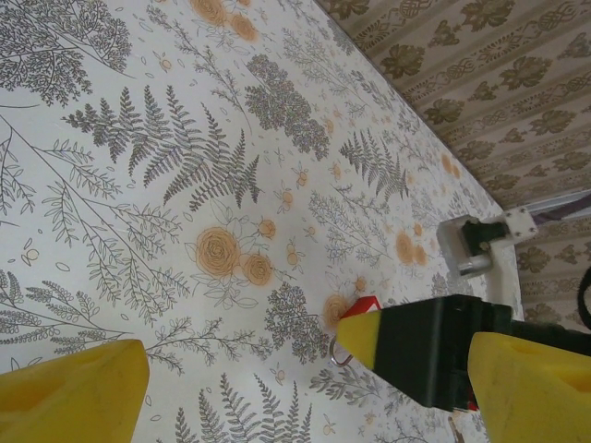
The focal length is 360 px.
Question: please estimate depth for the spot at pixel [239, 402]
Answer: Looks like 0.269 m.

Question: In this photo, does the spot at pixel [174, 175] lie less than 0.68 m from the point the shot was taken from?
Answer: Yes.

